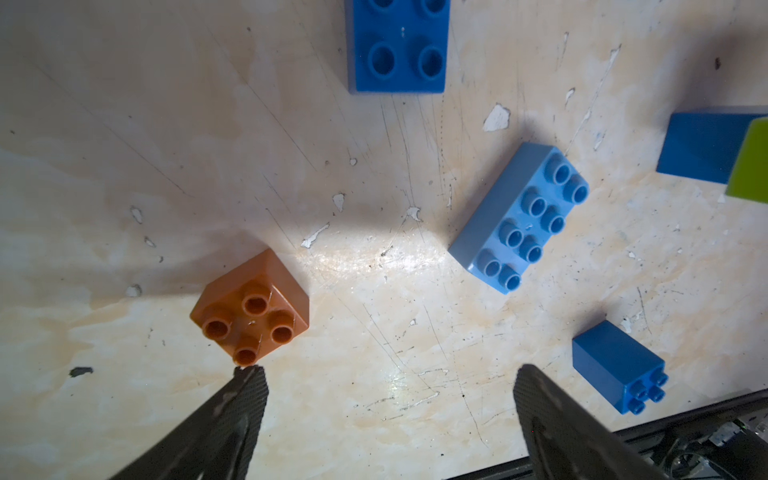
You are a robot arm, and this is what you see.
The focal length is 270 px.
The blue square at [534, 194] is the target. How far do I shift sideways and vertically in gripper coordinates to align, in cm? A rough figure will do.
right 6 and up 5
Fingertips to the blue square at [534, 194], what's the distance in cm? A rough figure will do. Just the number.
9
